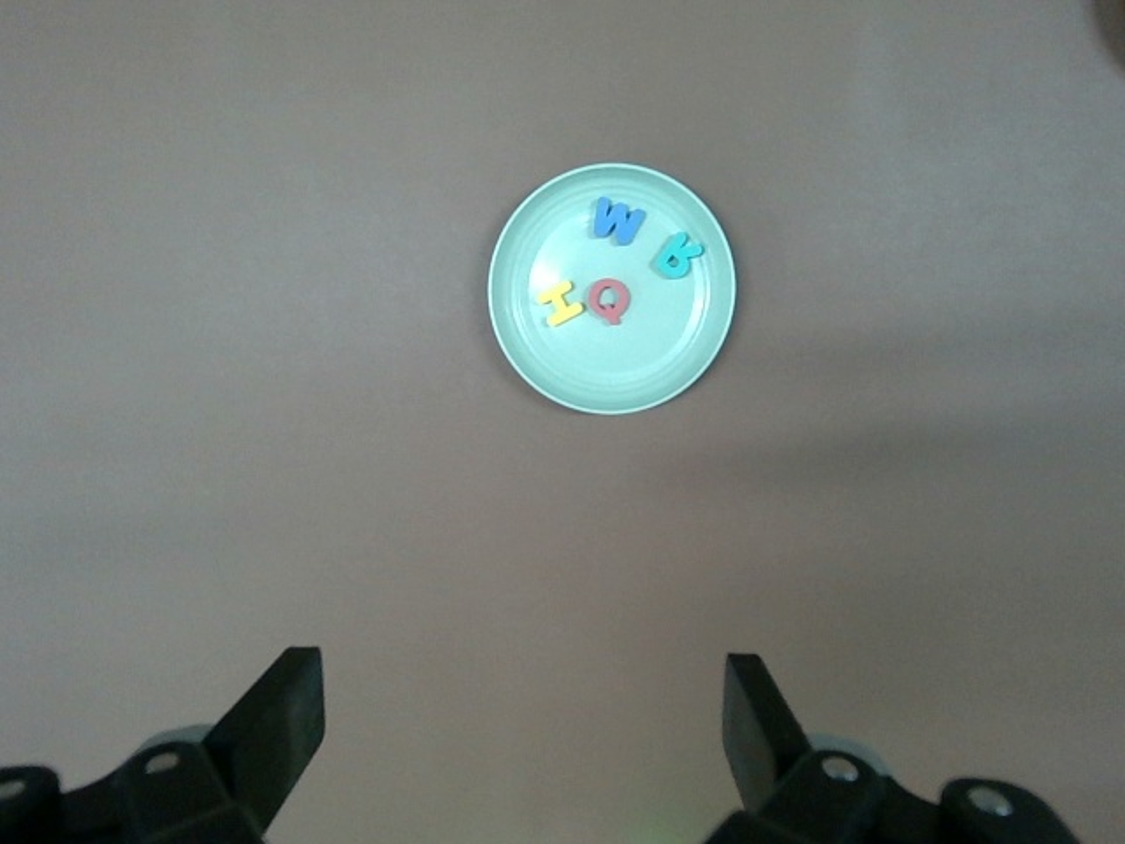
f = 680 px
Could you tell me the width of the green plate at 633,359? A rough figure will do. 20 cm
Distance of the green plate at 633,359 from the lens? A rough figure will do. 58 cm
